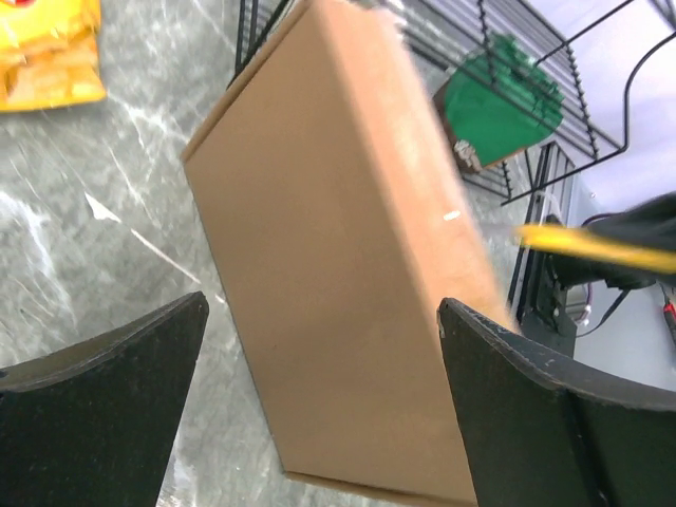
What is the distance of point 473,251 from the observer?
21.3 cm

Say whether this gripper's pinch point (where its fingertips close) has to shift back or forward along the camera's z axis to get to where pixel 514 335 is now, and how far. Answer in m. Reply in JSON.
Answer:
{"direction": "back", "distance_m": 0.044}

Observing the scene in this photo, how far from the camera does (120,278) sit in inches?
11.26

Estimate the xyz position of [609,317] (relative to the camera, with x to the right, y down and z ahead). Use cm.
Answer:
(48.2, 10.8, 72.2)

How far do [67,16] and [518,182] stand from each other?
0.603m

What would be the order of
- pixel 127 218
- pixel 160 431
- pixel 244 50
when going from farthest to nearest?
pixel 244 50 → pixel 127 218 → pixel 160 431

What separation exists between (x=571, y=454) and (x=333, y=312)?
0.554 feet

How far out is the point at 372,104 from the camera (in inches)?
7.90

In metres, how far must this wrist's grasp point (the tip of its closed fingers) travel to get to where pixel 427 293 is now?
0.058

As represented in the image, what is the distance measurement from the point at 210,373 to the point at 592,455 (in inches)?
11.11

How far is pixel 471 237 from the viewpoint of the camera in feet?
0.708

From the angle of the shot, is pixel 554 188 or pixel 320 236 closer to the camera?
pixel 320 236

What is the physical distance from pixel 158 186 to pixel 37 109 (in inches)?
3.62

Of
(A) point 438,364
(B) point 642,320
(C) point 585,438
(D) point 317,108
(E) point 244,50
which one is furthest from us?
(B) point 642,320

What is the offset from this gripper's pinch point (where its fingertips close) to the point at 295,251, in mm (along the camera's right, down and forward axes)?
(-18, -20, 93)

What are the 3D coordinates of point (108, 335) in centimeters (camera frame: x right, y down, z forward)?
(-5.7, 2.0, 10.2)

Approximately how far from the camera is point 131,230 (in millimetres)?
299

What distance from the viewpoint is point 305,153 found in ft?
0.713

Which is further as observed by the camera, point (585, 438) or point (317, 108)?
point (317, 108)

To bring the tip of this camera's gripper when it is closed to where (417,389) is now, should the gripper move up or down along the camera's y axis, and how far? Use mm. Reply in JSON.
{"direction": "down", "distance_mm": 45}

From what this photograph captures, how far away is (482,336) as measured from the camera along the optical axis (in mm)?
105

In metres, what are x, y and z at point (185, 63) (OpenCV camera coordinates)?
(-0.134, -0.170, 0.363)

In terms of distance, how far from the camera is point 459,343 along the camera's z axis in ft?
0.409

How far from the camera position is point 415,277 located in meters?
0.185

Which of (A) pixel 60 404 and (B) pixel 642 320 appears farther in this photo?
(B) pixel 642 320

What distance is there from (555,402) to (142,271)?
28.7cm

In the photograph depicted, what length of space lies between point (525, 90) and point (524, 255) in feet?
0.817
